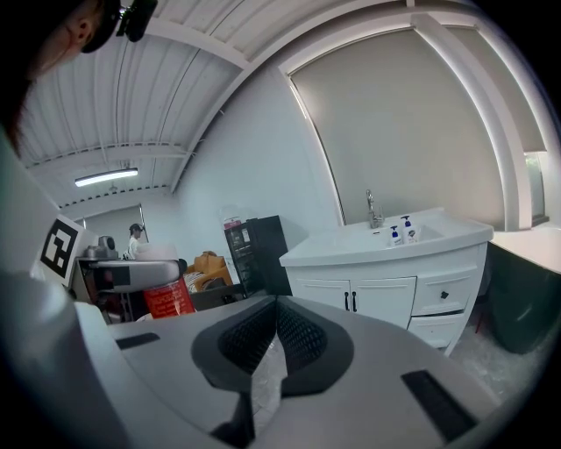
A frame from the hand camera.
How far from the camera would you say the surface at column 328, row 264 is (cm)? About 57.4 cm
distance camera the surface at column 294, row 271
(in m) About 0.712 m
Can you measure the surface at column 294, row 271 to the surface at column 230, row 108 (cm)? About 214.1 cm
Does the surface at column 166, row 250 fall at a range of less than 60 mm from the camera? No
